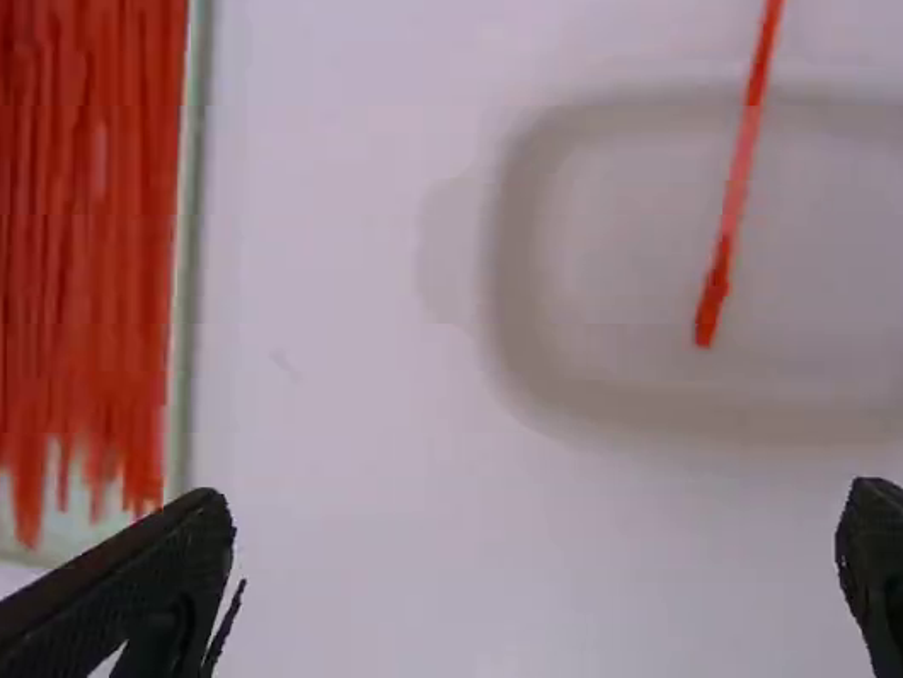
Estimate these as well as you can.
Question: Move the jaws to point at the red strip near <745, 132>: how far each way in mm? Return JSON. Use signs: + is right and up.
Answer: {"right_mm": 85, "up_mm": 7}

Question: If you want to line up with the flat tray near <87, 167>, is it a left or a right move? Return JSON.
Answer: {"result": "left"}

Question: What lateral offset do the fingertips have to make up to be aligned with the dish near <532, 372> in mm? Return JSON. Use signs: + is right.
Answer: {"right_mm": -2}

